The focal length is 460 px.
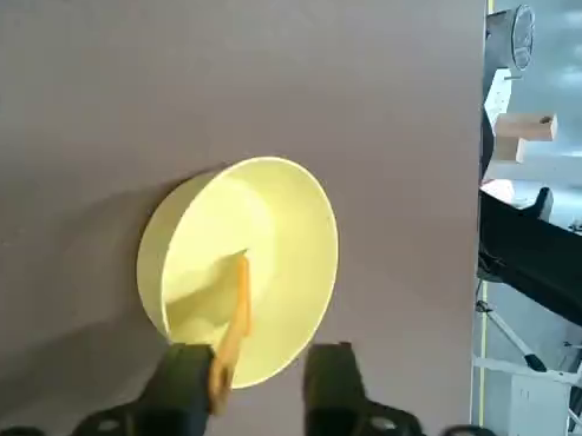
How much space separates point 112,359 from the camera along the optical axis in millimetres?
226

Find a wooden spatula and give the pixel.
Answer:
[231,324]

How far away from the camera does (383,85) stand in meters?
0.362

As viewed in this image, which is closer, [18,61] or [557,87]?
[18,61]

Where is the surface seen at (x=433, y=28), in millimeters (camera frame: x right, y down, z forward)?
(128, -170, 408)

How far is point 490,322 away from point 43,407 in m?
2.756

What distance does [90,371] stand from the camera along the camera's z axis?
0.218 metres

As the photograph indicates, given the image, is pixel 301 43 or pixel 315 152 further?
pixel 315 152

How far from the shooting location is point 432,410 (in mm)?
521

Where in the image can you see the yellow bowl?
(266,243)

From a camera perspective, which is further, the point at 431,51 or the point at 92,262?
the point at 431,51

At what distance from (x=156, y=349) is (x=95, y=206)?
3.33 inches

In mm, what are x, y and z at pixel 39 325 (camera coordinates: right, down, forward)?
(-110, 47, 199)

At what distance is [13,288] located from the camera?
0.620 feet

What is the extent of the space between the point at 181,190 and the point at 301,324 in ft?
0.351

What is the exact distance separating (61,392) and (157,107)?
14.2 cm

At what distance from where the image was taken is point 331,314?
352 millimetres

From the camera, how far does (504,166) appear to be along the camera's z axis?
1.904 meters

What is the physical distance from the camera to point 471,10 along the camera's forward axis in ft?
1.498
